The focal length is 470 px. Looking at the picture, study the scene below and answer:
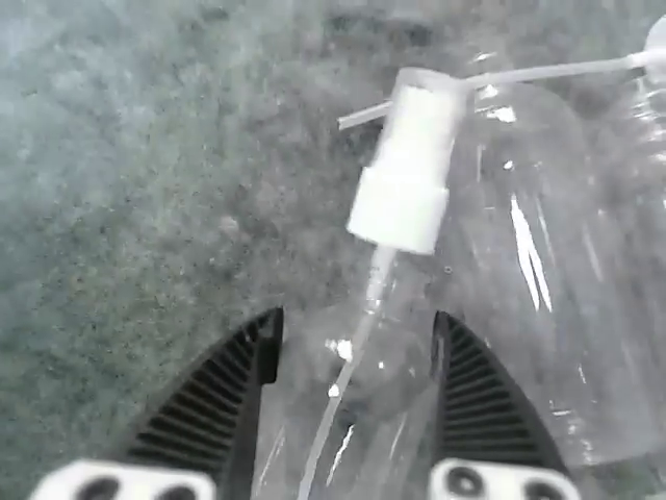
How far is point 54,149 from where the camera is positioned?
15.1cm

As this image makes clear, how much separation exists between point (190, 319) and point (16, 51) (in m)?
0.107

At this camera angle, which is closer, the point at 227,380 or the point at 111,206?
the point at 227,380

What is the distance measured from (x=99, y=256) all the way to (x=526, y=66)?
0.154 meters

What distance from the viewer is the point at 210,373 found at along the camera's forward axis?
10.3 cm

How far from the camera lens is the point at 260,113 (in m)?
0.156

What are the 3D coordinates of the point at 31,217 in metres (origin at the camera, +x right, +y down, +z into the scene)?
(-0.098, -0.011, 0.149)

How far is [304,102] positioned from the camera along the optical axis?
0.514 feet

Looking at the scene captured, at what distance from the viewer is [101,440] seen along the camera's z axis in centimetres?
14.3

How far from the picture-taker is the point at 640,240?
155 mm

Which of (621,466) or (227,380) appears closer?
(227,380)

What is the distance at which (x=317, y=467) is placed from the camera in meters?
0.143

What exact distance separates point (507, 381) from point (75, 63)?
162mm

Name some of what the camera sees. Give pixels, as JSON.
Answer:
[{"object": "clear bottle", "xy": [395, 386]}]

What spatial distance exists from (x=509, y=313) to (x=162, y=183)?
0.120 metres

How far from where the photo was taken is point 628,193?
0.516ft

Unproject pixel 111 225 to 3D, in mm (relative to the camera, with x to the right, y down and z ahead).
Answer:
(-74, -8, 151)
